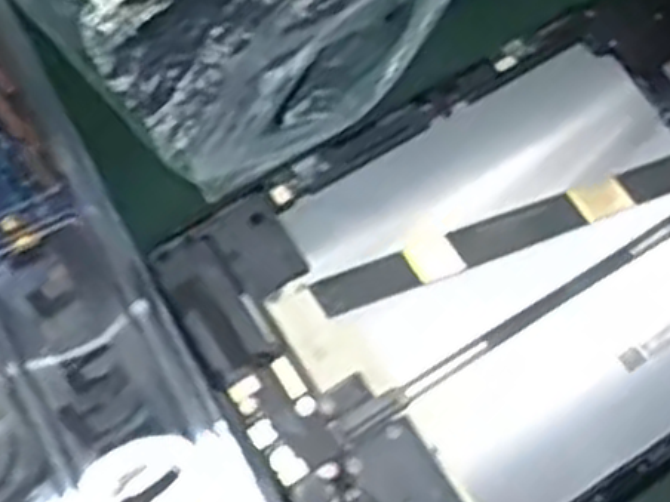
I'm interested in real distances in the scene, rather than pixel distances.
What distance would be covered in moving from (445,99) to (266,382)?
0.388 ft

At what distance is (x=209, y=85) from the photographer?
1.318ft

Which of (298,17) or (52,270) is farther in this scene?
(298,17)

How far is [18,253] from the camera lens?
363 millimetres

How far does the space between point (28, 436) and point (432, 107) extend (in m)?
0.174

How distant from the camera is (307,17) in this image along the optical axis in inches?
15.65

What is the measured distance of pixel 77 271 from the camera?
1.186 ft

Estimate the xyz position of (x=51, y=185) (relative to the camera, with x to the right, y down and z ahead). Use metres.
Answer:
(-0.095, -0.022, 0.369)

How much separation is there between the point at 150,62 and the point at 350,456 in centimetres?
16.4

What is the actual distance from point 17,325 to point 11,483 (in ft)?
0.164

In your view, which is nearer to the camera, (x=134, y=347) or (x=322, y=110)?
(x=134, y=347)

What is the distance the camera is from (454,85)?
1.257 feet

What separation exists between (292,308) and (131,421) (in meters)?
0.062

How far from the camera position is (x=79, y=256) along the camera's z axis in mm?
362

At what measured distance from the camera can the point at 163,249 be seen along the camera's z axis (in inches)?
14.33

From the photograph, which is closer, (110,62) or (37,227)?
(37,227)

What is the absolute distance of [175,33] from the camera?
0.404 m

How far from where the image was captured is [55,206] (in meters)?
0.367

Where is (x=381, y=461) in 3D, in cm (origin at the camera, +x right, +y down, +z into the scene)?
(1.5, 6.5, 33.8)

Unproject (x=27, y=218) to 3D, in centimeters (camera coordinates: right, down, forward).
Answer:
(-10.2, -1.1, 36.6)

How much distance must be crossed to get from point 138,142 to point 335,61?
7.9 cm
